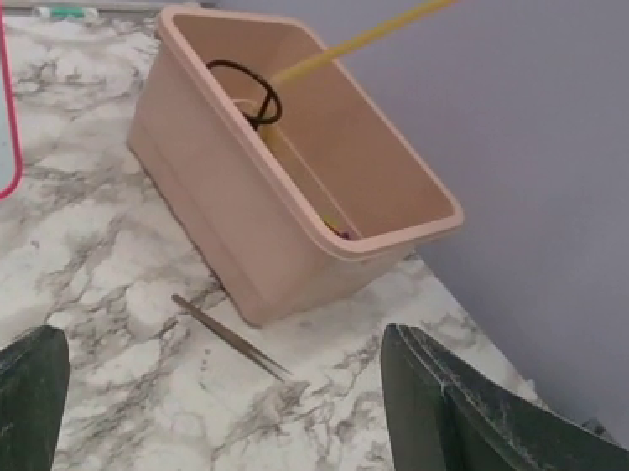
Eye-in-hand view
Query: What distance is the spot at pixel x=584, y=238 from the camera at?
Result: 0.818 m.
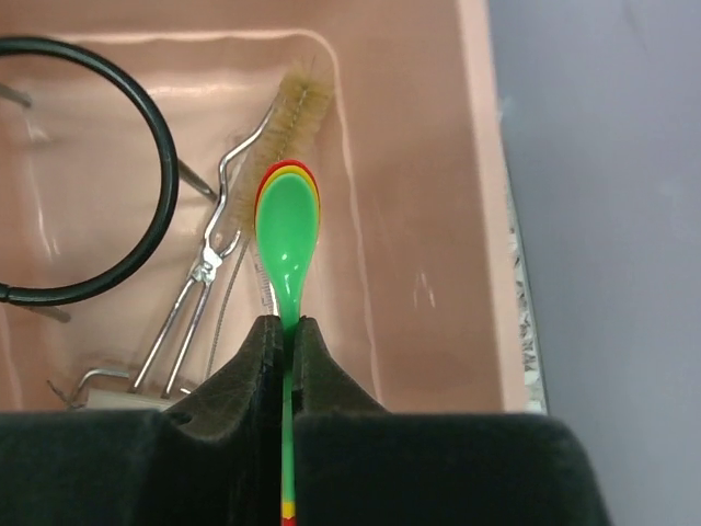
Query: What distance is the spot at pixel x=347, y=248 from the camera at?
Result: 0.277 m.
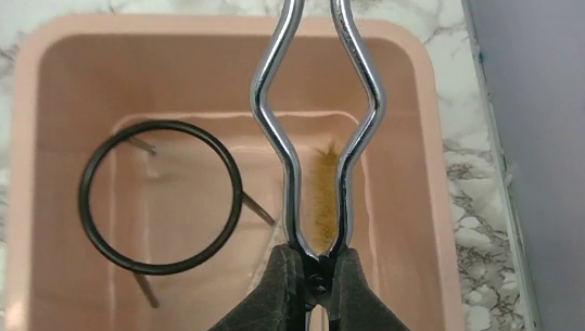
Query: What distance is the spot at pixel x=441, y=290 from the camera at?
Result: 0.232 m.
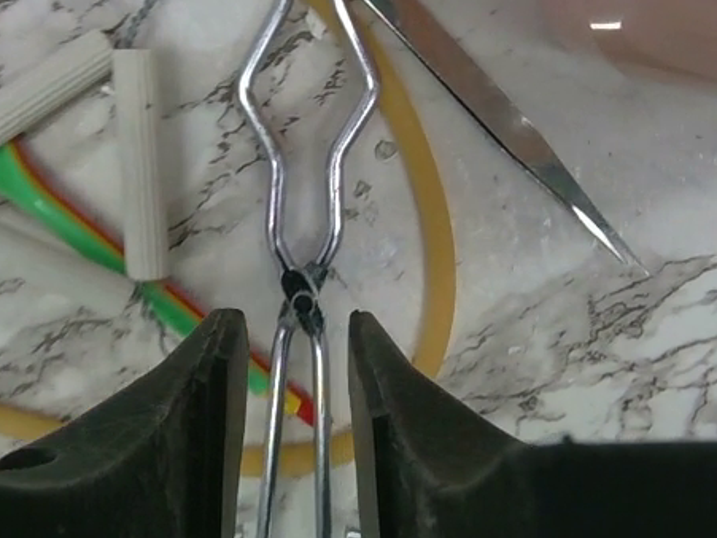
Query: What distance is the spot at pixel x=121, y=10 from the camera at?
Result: 0.163 m.
